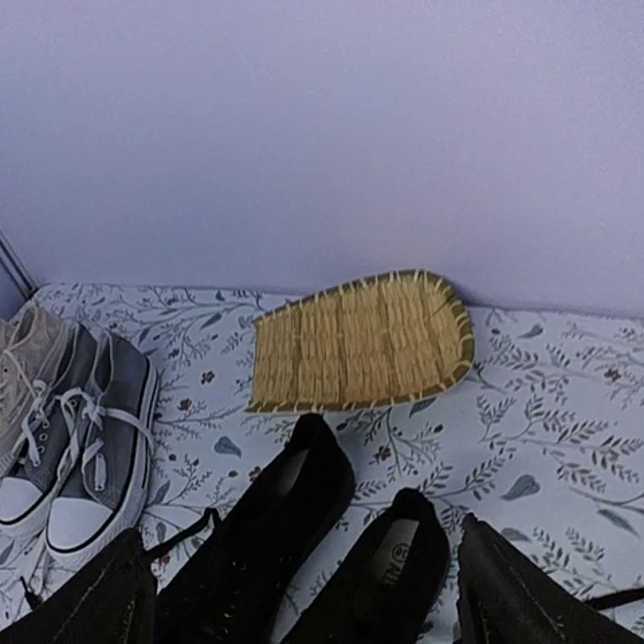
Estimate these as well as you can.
distance gripper fingertips→the woven basket at <379, 341>? No need to be exact. -> 363 mm
To center the shoe at <379, 597> on the gripper's axis, what sideways and vertical motion is required? No need to be exact. -> right by 47 mm; down by 163 mm
Looking at this frame, should the TCP go left to align with the flowered table cover at <578, 439>? -> nope
